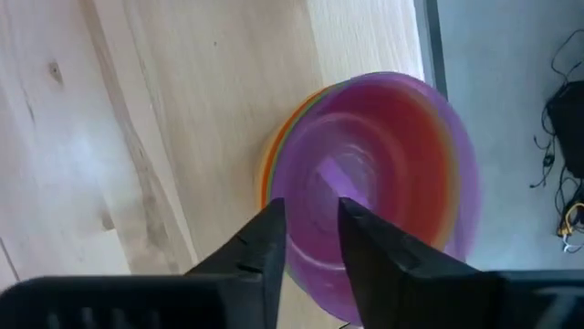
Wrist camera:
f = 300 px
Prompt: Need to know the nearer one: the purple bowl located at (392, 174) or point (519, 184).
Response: The purple bowl located at (392, 174)

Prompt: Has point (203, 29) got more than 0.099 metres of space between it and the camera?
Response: Yes

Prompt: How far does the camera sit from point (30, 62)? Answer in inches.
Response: 10.2 inches

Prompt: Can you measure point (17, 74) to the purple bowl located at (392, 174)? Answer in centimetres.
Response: 32.2 centimetres

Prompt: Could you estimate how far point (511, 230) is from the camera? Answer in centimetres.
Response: 183.0 centimetres

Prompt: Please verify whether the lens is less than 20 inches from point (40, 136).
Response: Yes

